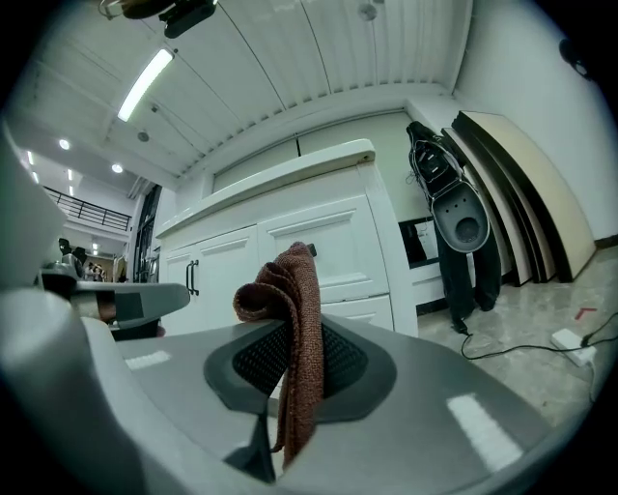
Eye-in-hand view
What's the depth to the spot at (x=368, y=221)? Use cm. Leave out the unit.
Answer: 30.5
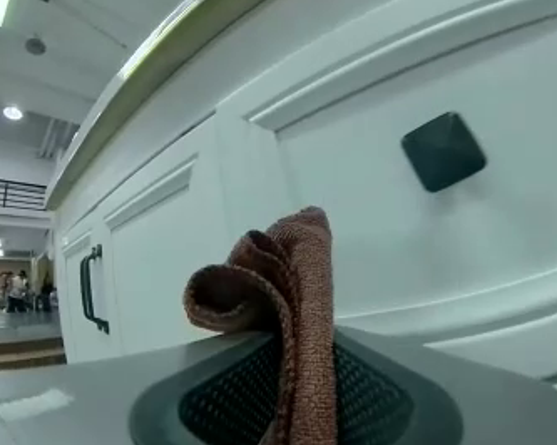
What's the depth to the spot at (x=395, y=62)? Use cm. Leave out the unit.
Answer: 11.6
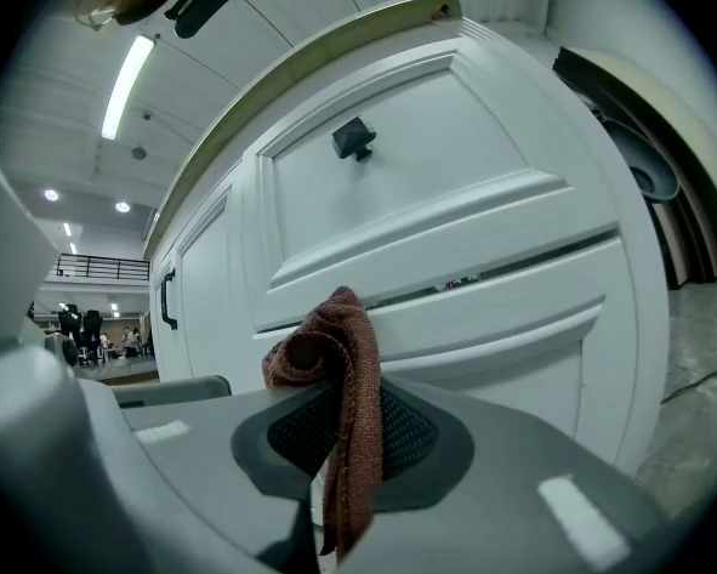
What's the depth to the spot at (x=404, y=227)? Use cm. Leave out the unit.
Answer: 10.5
